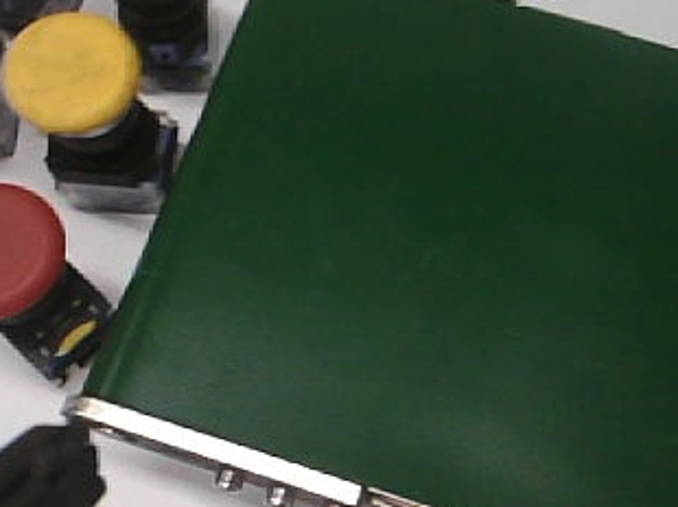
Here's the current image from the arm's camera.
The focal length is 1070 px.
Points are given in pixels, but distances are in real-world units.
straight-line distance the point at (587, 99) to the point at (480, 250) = 5.7 cm
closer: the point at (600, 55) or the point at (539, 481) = the point at (539, 481)
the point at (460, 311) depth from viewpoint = 28.3 cm
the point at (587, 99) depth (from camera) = 30.5 cm
